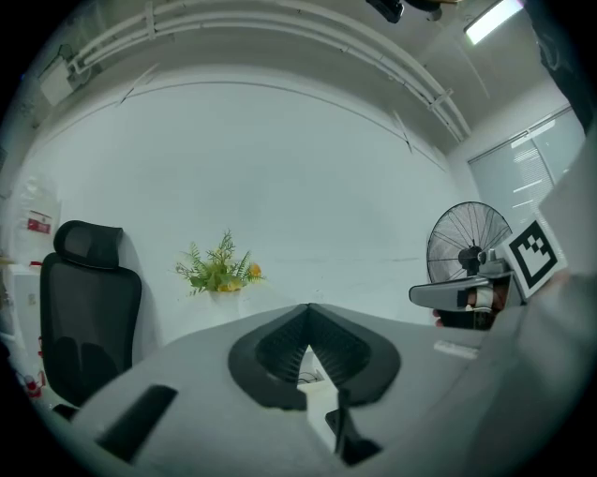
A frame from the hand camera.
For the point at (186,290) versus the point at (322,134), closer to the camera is the point at (186,290).
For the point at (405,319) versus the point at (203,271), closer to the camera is the point at (203,271).
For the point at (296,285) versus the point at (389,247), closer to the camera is the point at (296,285).
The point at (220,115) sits 20.0 in from the camera.
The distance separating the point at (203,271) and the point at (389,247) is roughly 29.9 in.
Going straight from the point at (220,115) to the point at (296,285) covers 33.4 in.
